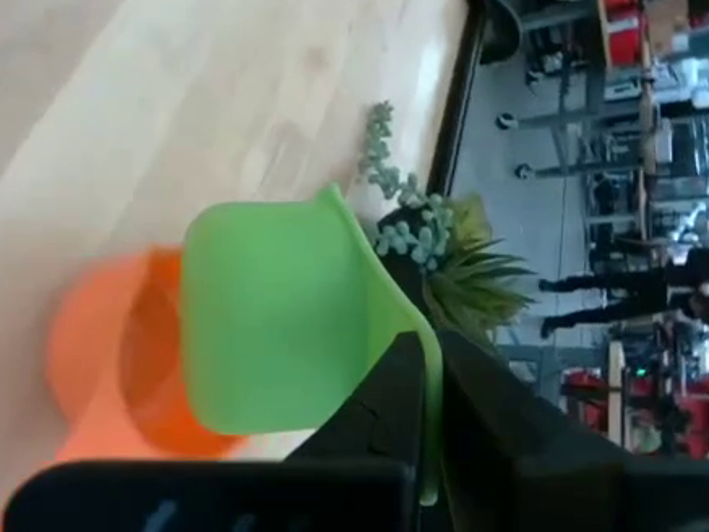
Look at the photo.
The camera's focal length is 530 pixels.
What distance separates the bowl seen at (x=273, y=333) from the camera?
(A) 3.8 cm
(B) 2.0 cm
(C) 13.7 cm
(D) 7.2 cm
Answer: (C)
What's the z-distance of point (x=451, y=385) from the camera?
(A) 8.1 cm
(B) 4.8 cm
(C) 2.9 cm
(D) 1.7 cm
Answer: (A)
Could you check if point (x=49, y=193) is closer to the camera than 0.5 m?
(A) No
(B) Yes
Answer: (B)
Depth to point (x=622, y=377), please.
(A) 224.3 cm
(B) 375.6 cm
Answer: (A)
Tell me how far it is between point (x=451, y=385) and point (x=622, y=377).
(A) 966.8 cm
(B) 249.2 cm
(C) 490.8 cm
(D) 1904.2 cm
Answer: (B)
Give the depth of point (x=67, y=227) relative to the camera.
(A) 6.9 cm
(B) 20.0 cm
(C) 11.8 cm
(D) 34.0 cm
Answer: (B)
